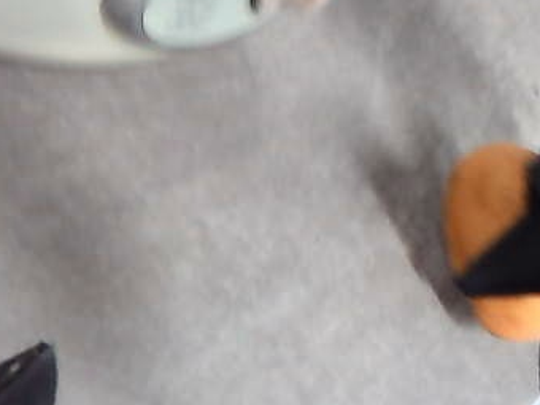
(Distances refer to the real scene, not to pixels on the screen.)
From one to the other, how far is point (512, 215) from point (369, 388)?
98mm

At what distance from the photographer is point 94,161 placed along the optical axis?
282mm

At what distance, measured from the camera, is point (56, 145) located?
0.909 feet

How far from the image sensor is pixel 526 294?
0.31 meters

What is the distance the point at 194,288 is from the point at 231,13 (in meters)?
0.11

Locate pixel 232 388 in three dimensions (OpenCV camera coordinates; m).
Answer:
(-0.014, 0.072, 0.278)

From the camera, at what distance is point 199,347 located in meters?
0.28

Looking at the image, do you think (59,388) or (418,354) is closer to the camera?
(59,388)

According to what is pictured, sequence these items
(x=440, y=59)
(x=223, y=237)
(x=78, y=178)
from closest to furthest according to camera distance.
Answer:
(x=78, y=178) < (x=223, y=237) < (x=440, y=59)

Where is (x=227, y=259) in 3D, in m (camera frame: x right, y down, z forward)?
(-0.017, 0.024, 0.296)

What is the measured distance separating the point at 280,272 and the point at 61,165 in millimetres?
98

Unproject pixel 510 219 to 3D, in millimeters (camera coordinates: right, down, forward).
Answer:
(105, 8, 311)

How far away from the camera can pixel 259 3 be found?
0.24 metres

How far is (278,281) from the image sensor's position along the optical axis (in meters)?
0.30

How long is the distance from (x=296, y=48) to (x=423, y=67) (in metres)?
0.08

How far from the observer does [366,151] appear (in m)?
0.35

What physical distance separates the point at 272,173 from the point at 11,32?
12.7cm

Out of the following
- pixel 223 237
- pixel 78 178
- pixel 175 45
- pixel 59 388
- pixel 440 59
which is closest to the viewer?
pixel 59 388

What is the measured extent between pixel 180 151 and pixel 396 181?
11.5 cm

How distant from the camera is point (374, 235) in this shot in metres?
0.34

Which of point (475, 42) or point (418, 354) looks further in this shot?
point (475, 42)

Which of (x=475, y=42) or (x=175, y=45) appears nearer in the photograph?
(x=175, y=45)

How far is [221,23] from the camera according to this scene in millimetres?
249
